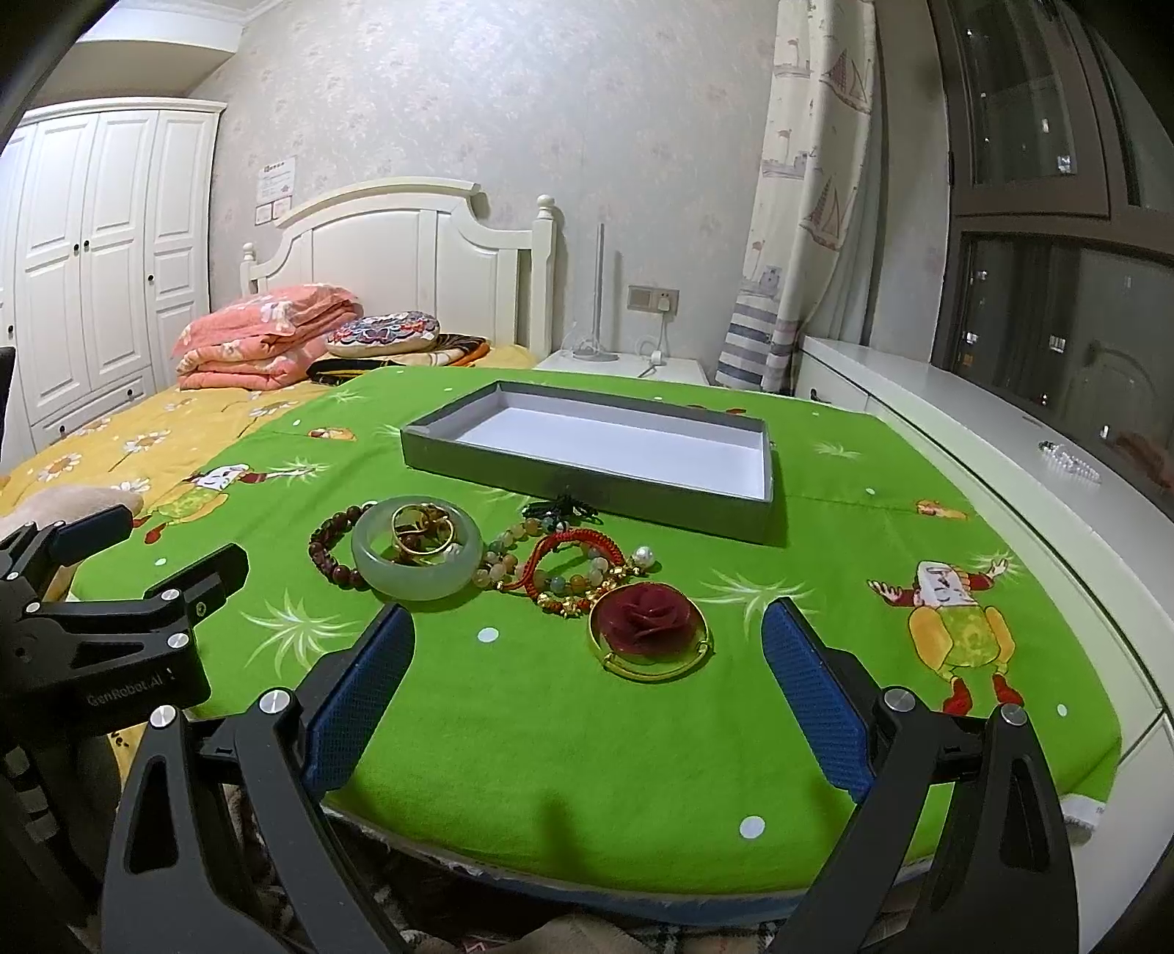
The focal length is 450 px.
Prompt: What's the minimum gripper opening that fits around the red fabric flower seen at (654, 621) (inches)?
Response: 2.0 inches.

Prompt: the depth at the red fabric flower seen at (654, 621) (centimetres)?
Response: 20.6 centimetres.

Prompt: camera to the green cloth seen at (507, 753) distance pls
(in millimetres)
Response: 157 millimetres.

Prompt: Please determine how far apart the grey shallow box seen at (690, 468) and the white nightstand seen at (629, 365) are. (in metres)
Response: 1.076 metres.

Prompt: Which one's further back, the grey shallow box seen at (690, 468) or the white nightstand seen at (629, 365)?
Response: The white nightstand.

